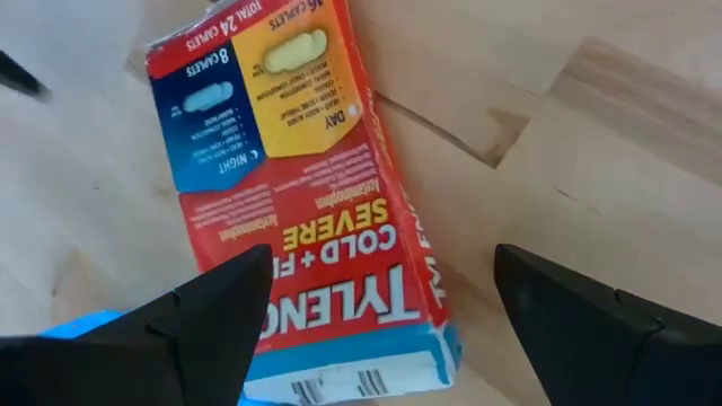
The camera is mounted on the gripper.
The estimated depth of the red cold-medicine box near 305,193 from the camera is 110 millimetres.
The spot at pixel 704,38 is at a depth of 91 millimetres.
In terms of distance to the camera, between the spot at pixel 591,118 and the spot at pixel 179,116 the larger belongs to the spot at pixel 179,116.
